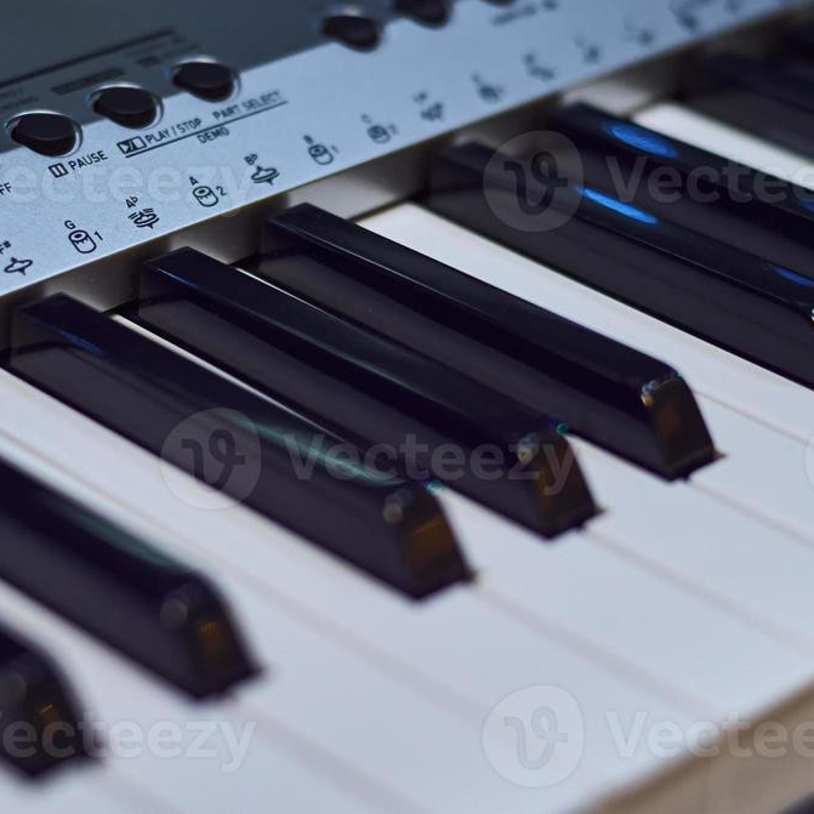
<question>the depth at the black piano key @ (494, 340)? No need to be exact.</question>
<answer>Roughly 478 millimetres.</answer>
